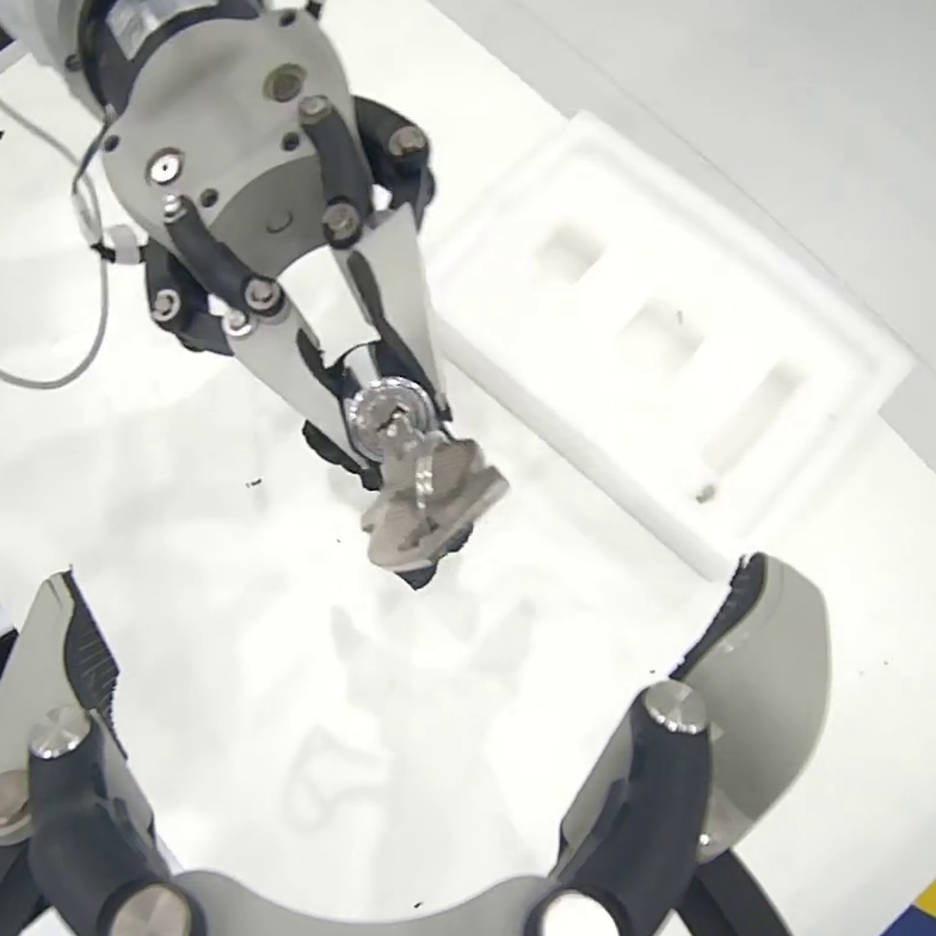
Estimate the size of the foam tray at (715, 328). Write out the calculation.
Real span ~ 31.5 cm
Opposite edges: (482, 194), (824, 479)
Apparent span = sqrt((824 - 482)**2 + (479 - 194)**2) = 445 px
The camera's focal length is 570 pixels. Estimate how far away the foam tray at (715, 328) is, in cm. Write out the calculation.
Distance = focal length * real span / apparent span = 570 * 31.5 / 445 = 40.3 cm
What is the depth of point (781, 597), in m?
0.086
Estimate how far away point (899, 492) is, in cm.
40.7
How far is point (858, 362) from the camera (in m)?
0.386
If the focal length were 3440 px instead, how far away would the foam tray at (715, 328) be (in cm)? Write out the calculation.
Distance = focal length * real span / apparent span = 3440 * 31.5 / 445 = 243.5 cm
